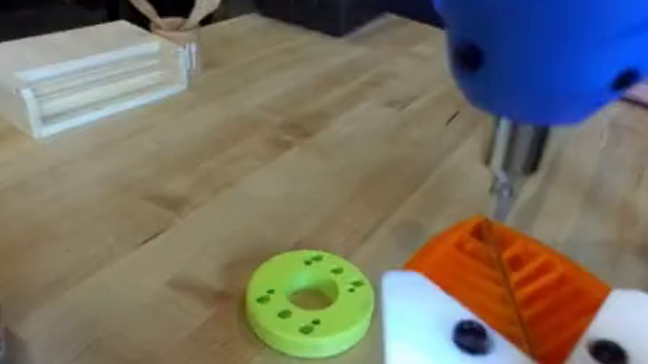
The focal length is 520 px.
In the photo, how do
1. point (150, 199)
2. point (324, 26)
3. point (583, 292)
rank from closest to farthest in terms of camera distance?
point (583, 292) → point (150, 199) → point (324, 26)

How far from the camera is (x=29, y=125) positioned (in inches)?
20.79

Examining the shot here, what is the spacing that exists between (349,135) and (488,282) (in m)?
0.482

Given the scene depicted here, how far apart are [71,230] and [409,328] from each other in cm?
38.1

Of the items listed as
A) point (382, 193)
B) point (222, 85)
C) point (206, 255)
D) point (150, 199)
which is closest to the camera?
point (206, 255)

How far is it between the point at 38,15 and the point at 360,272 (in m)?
3.400

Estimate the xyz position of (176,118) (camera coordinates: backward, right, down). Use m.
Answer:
(-0.597, -0.163, -0.069)

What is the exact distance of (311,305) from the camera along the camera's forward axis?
1.224 ft

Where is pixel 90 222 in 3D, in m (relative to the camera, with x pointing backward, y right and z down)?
(-0.439, -0.190, 0.033)

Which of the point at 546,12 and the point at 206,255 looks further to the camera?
the point at 206,255

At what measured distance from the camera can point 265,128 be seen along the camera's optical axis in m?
0.600

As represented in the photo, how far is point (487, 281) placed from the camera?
13.5 centimetres

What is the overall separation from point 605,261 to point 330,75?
43.9 cm

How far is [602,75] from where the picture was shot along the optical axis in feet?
0.267

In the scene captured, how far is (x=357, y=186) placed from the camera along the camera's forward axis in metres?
0.522

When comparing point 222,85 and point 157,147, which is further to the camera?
point 222,85

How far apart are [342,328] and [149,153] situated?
11.56 inches

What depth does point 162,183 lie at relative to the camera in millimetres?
493

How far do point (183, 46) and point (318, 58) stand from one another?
21.8 centimetres

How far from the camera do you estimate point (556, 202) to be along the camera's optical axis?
537 millimetres

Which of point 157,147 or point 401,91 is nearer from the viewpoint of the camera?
point 157,147

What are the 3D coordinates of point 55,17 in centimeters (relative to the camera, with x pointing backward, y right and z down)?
(-316.2, -153.2, -93.4)

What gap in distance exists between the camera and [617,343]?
109mm
